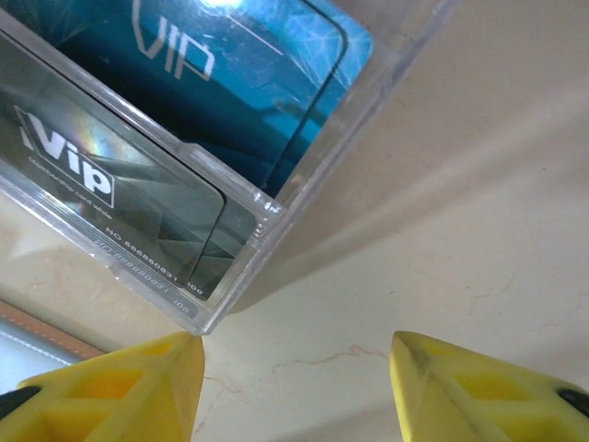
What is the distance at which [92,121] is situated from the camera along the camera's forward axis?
82mm

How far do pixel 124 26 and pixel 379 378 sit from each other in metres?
0.126

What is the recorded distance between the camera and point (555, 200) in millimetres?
117

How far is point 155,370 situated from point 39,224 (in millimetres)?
86

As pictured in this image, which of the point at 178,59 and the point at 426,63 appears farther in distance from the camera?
the point at 426,63

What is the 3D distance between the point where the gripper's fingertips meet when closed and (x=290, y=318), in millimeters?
30

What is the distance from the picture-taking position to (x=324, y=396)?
0.126 meters

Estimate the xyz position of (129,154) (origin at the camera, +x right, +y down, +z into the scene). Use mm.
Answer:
(-38, -15, 83)

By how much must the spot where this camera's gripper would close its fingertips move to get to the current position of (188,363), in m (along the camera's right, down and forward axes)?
(-0.025, -0.001, -0.012)

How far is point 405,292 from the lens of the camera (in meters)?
0.122

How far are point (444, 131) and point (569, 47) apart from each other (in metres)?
0.046

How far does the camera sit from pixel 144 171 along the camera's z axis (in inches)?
3.31

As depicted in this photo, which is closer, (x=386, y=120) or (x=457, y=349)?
(x=457, y=349)

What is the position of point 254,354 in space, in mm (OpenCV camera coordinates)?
(-13, 47, 126)

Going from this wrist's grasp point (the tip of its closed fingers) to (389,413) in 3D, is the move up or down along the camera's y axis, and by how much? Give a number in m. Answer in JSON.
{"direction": "down", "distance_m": 0.034}

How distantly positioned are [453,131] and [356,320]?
7.0 cm

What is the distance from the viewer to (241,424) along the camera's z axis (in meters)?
0.128

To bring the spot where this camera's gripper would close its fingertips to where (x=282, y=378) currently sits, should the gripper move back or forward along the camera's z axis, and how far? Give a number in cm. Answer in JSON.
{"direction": "forward", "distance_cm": 3.2}

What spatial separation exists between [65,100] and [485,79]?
119 mm

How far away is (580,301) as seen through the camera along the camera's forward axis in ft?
0.393

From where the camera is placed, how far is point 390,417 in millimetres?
126

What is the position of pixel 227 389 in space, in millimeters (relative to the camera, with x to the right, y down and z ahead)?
(-23, 60, 127)

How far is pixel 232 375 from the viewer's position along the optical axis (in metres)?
0.127

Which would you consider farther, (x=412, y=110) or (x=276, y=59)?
(x=412, y=110)
